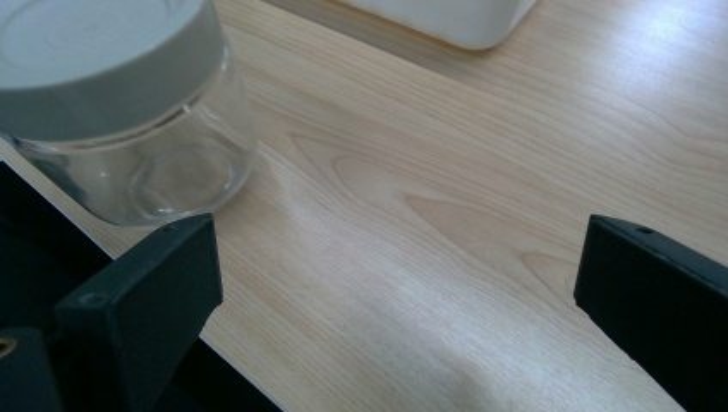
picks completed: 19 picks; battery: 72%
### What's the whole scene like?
A pale wood-grain tabletop fills most of the view, with light reflecting off its surface. A clear jar with a grey lid stands at the upper left, and the edge of a white object shows at the top. Two dark gripper jaws reach in from the left and right, with nothing held between them.

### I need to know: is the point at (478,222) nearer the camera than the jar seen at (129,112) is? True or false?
false

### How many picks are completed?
19 picks

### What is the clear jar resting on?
a light wooden tabletop

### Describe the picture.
A clear jar with a grey lid stands on a light wood-grain table, with two dark gripper jaws in the foreground and part of a white object at the top.

